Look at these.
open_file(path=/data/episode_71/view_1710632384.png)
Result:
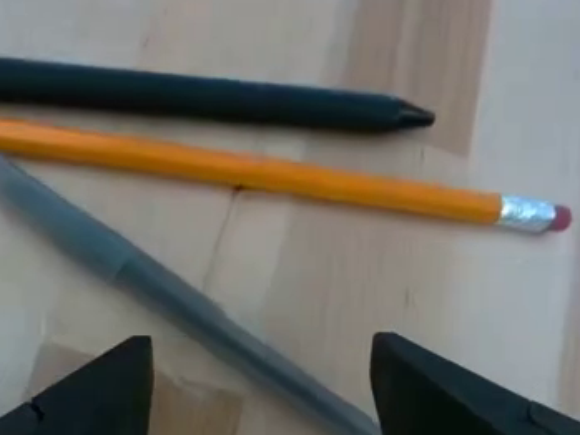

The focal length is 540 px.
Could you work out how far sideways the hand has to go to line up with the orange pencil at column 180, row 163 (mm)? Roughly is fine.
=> 19 mm to the left
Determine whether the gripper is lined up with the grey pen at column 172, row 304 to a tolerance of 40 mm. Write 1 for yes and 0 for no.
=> 1
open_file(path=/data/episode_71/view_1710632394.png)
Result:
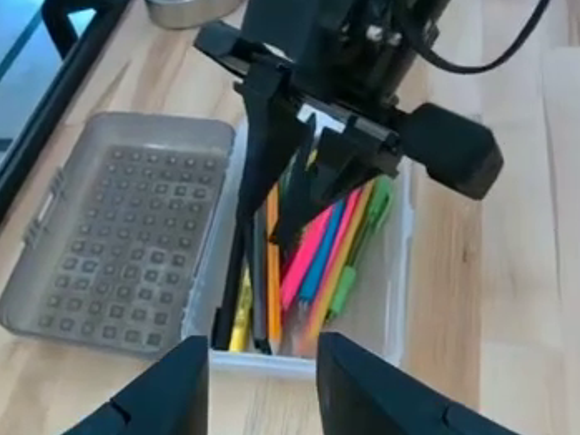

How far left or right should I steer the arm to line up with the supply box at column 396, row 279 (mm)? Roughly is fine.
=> 109 mm to the right
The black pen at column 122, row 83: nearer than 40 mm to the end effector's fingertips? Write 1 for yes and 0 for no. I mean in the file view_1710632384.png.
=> 0
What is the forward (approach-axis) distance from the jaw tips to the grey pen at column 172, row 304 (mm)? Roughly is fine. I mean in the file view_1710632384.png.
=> 15 mm
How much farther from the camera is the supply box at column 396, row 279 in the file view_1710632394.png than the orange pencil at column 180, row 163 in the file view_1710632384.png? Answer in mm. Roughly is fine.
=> 235 mm
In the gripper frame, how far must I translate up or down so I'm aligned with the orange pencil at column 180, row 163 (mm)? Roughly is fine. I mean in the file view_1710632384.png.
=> 35 mm up
